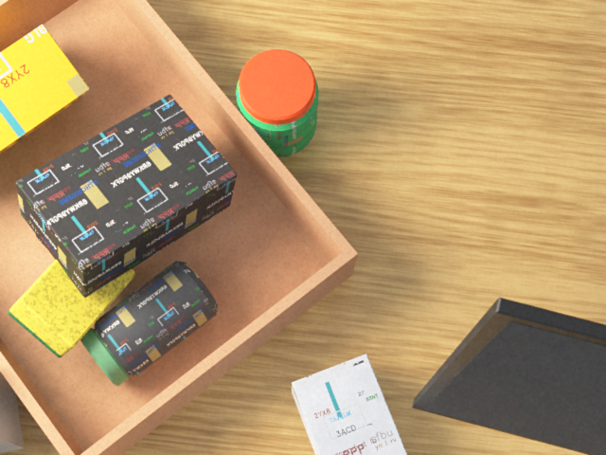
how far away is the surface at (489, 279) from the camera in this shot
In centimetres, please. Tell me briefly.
The surface at (489, 279) appears at a camera distance of 100.3 centimetres.
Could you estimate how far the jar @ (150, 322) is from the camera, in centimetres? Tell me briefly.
The z-distance from the camera to the jar @ (150, 322) is 92.2 centimetres.
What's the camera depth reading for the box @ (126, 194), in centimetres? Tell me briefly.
From the viewpoint of this photo, the box @ (126, 194) is 89.5 centimetres away.
